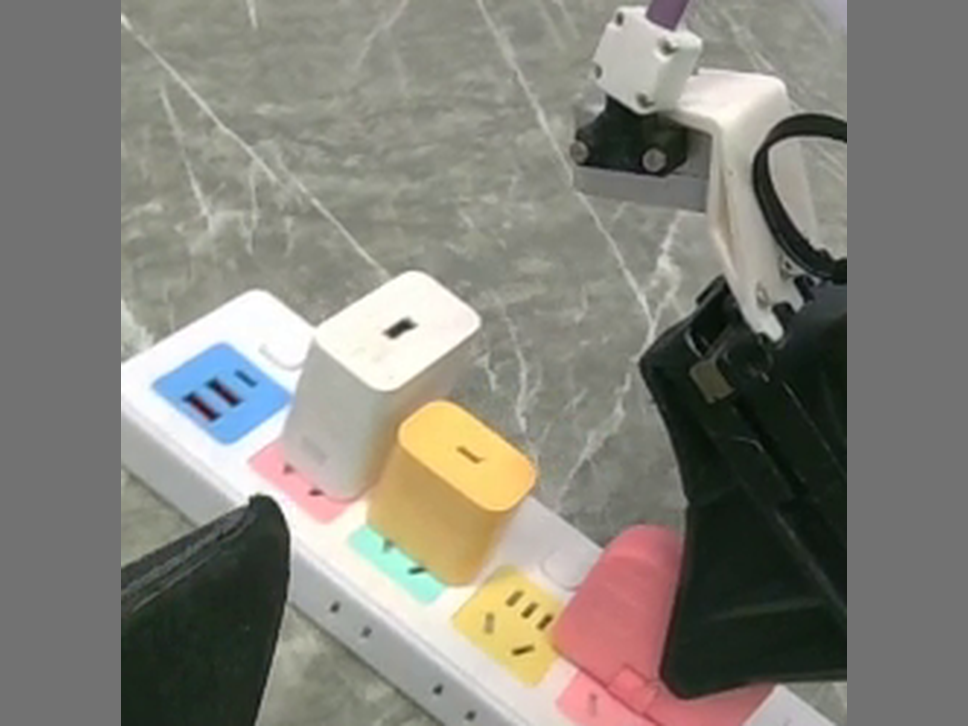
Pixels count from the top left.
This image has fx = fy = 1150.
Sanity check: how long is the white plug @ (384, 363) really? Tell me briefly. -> Best guess, 7.4 cm.
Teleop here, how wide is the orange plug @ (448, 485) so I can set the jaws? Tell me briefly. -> I'd put it at 4.0 cm.
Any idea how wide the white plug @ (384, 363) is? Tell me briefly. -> About 3.8 cm, judging by the image.
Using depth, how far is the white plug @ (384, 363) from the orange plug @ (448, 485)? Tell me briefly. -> Looks like 4.2 cm.
